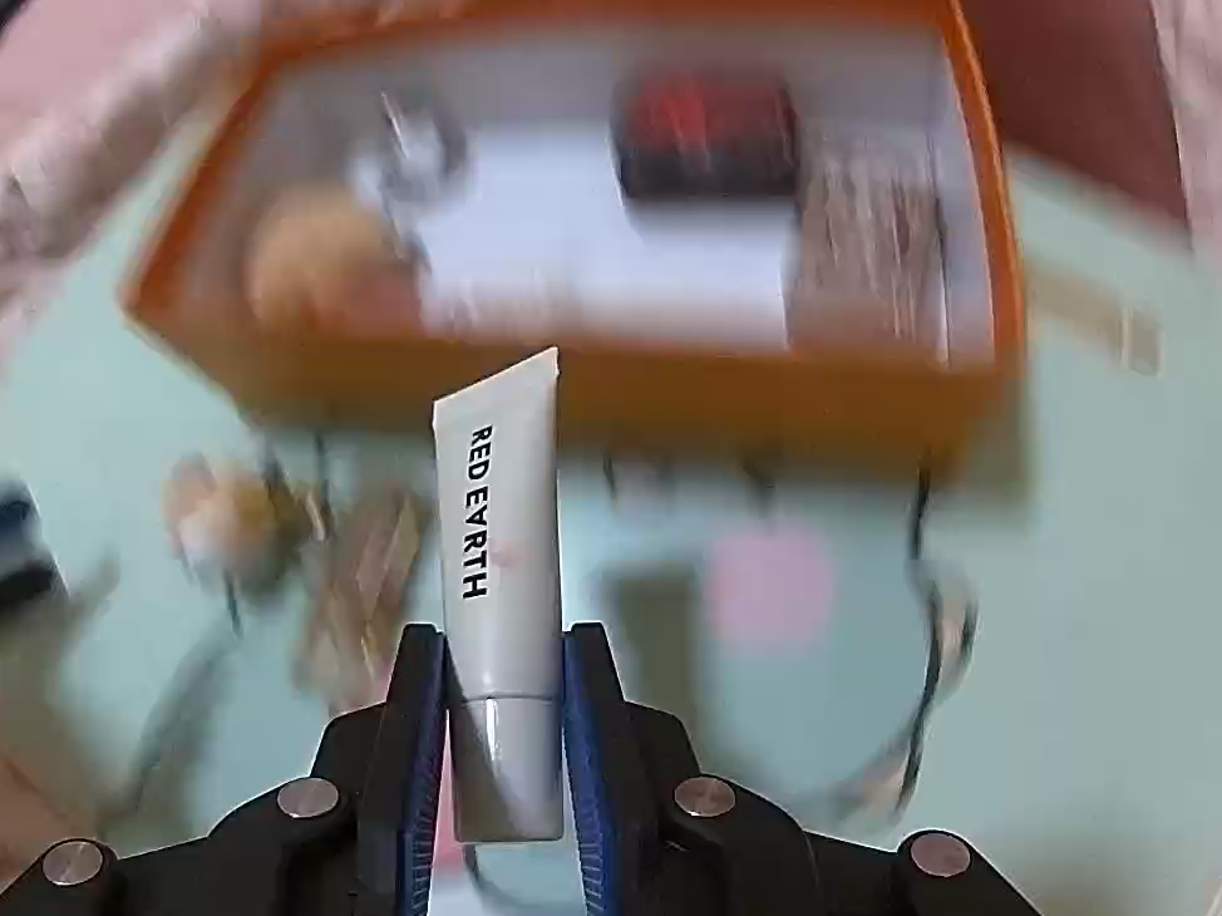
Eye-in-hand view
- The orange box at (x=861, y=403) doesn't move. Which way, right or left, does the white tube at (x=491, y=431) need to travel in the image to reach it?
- right
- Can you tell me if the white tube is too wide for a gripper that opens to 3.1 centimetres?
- nope
